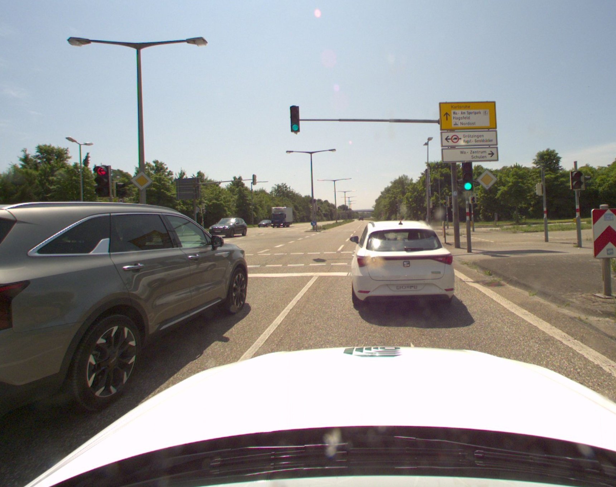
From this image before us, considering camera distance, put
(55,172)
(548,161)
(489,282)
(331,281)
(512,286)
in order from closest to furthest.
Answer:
1. (512,286)
2. (489,282)
3. (331,281)
4. (548,161)
5. (55,172)

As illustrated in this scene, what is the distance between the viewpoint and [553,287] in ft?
18.7

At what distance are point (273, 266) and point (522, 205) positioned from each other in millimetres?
53006

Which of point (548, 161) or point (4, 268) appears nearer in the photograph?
point (4, 268)

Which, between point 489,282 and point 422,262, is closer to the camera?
point 422,262

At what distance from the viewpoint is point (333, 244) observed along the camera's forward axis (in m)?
20.1

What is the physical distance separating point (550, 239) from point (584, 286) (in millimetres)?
13975

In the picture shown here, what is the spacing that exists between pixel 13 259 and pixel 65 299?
0.43m

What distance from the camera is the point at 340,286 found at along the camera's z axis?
780cm

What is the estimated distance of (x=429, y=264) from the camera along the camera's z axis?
4973 millimetres

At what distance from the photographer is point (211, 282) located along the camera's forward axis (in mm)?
5139

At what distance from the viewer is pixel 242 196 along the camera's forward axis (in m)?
75.8

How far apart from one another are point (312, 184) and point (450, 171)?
2882cm

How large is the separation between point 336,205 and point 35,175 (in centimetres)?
4520

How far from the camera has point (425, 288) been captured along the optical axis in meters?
4.82

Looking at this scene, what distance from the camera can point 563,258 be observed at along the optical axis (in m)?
9.20

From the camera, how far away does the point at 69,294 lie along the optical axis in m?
2.95

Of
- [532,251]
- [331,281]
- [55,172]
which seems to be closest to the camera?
[331,281]

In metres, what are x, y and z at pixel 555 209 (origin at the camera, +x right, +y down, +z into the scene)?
(37.15, -4.82, 46.17)

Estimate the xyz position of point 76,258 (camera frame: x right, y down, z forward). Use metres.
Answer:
(-1.77, 0.10, 3.12)

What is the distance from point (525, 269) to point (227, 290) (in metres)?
6.82

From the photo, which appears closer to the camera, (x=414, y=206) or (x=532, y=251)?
(x=532, y=251)

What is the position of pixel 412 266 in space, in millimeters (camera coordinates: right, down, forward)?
(1568, 337, 4972)
